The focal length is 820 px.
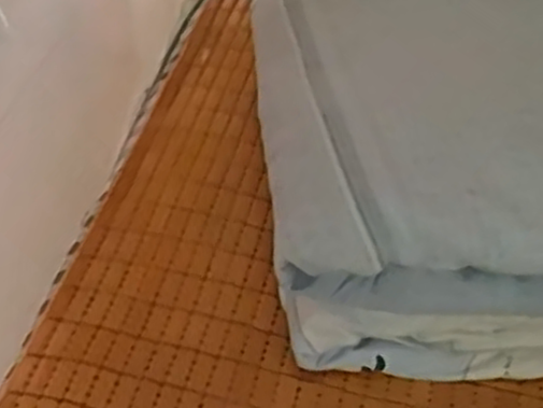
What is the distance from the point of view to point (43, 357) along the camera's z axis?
603mm

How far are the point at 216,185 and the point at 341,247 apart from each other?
23.9 cm

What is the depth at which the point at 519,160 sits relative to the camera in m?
0.503

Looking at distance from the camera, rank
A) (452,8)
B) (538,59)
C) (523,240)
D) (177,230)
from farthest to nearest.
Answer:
(177,230)
(452,8)
(538,59)
(523,240)

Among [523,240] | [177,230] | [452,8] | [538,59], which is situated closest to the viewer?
[523,240]

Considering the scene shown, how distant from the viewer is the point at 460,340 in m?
0.581

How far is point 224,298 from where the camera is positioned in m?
0.639

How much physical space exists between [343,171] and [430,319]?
13.6cm

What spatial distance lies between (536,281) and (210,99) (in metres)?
0.386

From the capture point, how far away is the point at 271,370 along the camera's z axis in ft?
1.960

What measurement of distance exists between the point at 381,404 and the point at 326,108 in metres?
0.214

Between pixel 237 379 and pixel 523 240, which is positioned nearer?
pixel 523 240

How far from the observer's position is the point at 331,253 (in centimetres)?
49.5

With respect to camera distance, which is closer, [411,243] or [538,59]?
[411,243]

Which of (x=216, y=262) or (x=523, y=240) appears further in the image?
(x=216, y=262)

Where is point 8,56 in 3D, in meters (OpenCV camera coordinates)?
(-0.510, -0.285, 1.577)

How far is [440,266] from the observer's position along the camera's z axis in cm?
50.6

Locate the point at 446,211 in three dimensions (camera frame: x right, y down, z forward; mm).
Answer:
(104, 4, 488)

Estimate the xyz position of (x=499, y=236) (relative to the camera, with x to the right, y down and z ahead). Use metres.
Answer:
(0.135, 0.019, 0.485)

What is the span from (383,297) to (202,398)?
0.151m

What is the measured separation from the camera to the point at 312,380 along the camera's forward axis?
0.596 m

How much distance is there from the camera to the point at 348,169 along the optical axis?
1.669 feet

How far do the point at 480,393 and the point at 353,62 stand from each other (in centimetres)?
25.8
